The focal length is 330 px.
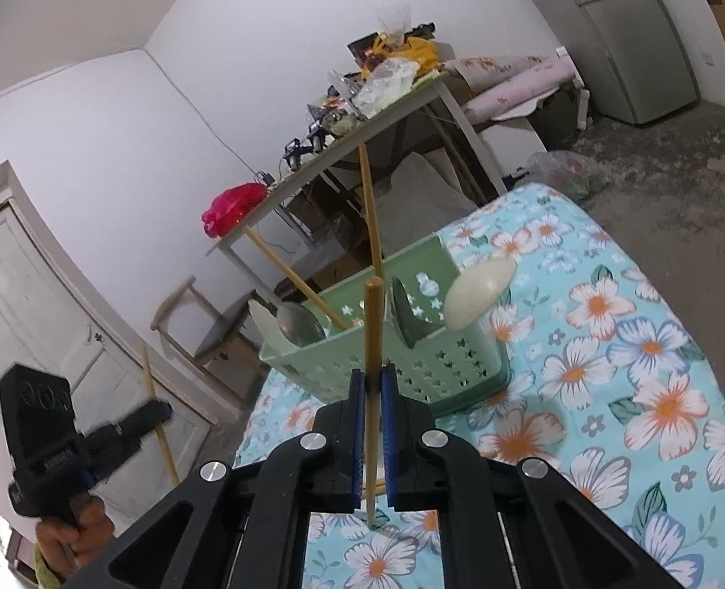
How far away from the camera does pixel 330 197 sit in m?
2.149

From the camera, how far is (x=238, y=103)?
2.102 m

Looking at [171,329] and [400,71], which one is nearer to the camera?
[400,71]

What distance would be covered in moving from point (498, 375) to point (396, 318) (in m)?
0.122

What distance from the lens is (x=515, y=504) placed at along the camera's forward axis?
0.059 m

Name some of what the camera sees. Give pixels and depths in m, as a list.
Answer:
- spoon (300, 324): 0.253 m
- chopstick (373, 330): 0.108 m
- floral cloth (637, 373): 0.175 m
- green basket (442, 367): 0.250 m

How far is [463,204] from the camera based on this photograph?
152.3 cm

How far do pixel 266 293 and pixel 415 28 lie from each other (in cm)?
178.5

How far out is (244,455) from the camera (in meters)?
0.429

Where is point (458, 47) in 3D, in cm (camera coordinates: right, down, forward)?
(60.5, -159.6, 157.4)

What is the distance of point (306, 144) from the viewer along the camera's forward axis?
152.5 cm

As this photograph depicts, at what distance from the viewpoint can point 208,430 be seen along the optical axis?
1729 millimetres

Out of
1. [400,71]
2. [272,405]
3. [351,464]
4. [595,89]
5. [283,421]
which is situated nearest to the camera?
[351,464]

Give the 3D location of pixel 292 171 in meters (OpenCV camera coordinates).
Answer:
(-0.343, -0.603, 1.493)

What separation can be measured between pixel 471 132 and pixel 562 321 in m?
0.815

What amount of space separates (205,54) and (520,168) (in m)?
2.484

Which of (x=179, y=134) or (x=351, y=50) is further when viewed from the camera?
(x=179, y=134)

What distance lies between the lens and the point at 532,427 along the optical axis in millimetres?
214
